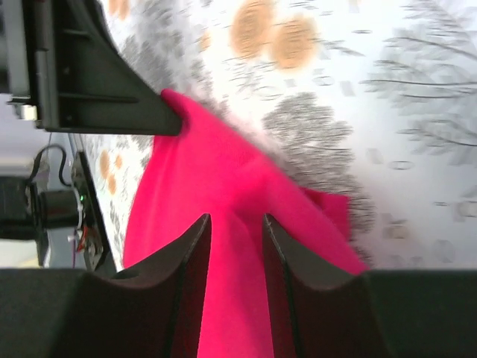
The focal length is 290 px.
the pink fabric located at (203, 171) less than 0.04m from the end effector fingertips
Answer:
no
